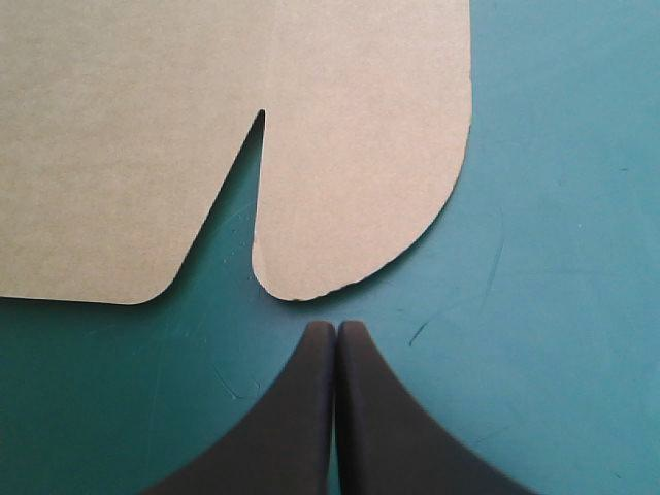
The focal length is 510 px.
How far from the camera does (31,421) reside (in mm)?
213

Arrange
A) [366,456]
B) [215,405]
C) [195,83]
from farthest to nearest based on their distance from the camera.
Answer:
[195,83], [215,405], [366,456]

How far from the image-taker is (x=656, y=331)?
20.0cm

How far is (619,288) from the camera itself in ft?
0.680

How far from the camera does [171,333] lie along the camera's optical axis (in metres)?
0.220

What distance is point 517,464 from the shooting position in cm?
18.9

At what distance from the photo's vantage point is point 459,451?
0.231 feet

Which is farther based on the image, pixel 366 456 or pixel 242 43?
pixel 242 43

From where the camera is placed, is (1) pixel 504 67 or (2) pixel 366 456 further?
(1) pixel 504 67

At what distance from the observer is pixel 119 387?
214 millimetres

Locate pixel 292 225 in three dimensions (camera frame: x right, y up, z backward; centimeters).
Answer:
(-1.7, -0.1, -23.1)

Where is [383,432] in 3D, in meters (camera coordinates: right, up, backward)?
(0.008, -0.031, -0.075)

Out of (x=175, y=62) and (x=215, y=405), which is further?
(x=175, y=62)

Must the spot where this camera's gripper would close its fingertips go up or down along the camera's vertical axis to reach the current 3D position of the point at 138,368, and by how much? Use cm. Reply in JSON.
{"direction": "down", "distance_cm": 2.9}

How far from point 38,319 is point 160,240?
63 millimetres

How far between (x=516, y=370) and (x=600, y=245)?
6.4cm

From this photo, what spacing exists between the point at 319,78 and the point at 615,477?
0.686 feet

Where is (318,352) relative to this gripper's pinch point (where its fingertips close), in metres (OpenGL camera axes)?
(-0.003, 0.007, 0.022)

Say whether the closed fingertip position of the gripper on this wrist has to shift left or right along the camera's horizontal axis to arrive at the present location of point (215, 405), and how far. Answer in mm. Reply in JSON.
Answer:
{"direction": "left", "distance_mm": 48}

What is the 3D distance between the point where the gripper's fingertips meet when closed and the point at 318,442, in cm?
5.1

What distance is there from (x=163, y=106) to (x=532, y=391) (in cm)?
21.3

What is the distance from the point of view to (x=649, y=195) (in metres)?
0.219

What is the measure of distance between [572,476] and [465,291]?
0.076 meters

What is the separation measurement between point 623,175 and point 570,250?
4.2 cm

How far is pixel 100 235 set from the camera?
0.238 meters

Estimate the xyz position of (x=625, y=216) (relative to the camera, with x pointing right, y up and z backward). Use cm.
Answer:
(12.5, 0.3, -21.7)

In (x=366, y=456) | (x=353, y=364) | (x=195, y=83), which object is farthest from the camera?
(x=195, y=83)
